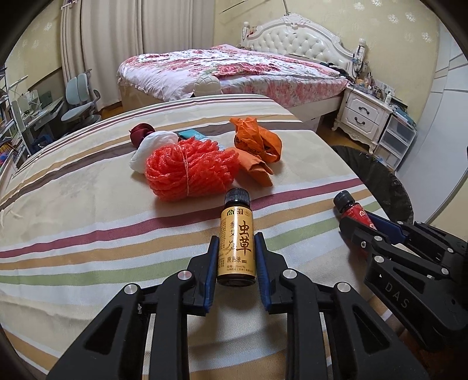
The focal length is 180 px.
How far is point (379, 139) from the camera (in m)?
1.33
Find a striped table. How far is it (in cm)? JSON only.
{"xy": [88, 222], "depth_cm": 13.6}
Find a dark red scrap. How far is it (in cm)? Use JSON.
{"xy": [140, 131], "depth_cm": 19.4}
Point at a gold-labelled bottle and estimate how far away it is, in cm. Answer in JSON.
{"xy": [236, 240], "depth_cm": 10.6}
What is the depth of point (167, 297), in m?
0.06
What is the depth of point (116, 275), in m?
0.11
